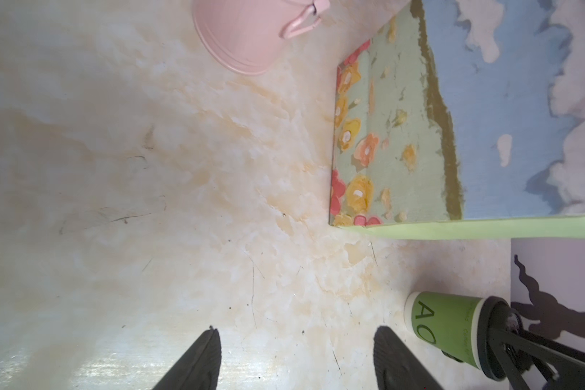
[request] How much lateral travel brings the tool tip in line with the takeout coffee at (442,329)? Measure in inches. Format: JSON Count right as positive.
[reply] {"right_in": 7.7}
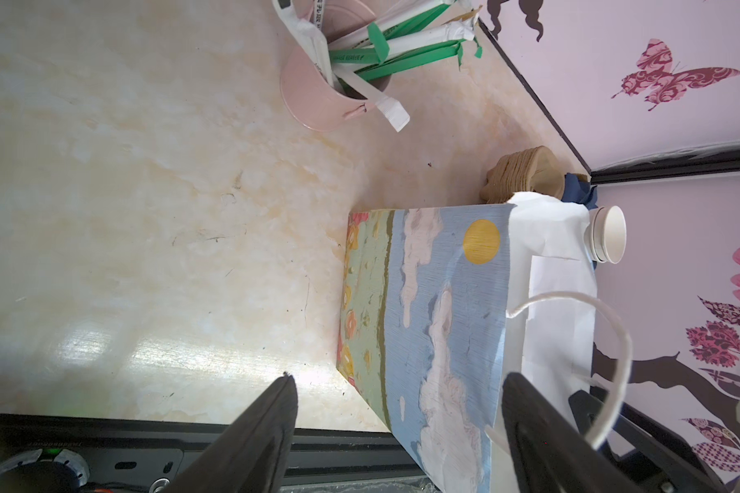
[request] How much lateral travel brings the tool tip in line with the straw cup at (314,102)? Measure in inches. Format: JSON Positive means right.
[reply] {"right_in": -3.4}
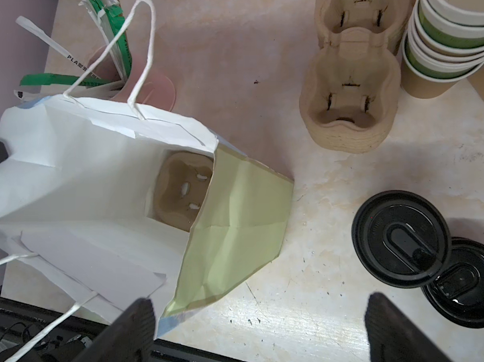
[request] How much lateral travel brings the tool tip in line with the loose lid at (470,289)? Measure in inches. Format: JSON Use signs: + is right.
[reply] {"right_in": 10.0}
